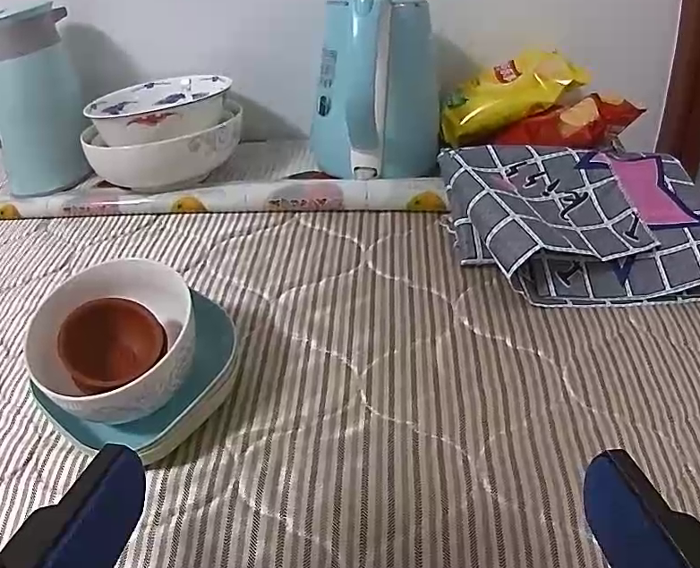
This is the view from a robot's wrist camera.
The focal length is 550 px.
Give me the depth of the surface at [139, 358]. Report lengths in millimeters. Its depth is about 342mm.
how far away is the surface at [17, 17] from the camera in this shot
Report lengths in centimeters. That's 50.8cm.
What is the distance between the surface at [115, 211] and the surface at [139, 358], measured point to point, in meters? Roughly 0.295m.
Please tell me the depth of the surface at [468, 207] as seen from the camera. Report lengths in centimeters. 48.1cm, roughly.
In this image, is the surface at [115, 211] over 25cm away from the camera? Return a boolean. true
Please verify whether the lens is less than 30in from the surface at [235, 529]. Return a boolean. true
